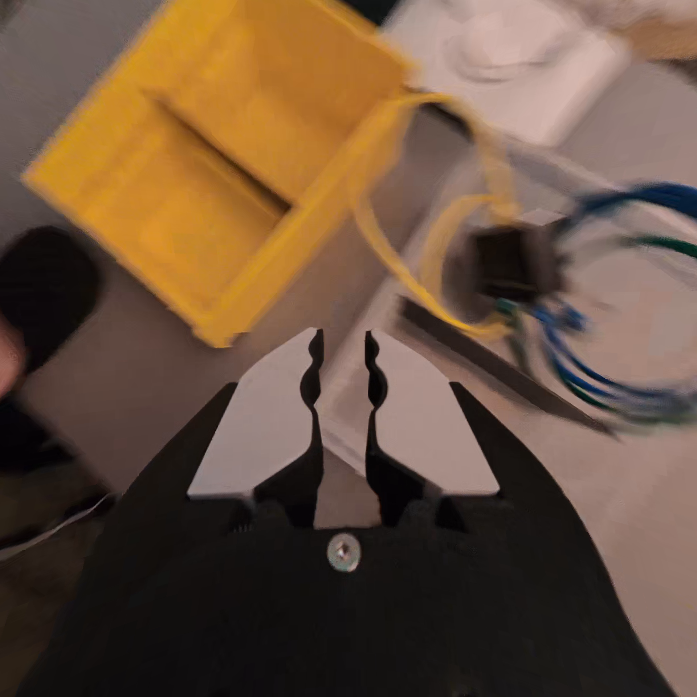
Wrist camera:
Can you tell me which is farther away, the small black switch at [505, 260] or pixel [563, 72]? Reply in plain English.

My answer is pixel [563, 72].

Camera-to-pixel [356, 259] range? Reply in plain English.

It's roughly 13.0 inches from the lens.

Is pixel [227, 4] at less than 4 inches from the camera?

nope

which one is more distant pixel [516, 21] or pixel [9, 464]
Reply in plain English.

I think pixel [9, 464].

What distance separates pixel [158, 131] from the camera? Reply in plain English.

It's roughly 11.9 inches from the lens.

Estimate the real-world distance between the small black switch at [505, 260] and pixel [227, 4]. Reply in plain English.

Looks like 13.9 inches.

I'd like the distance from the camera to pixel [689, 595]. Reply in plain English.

10.9 inches from the camera.

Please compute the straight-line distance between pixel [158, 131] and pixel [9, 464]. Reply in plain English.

The distance is about 22.2 inches.

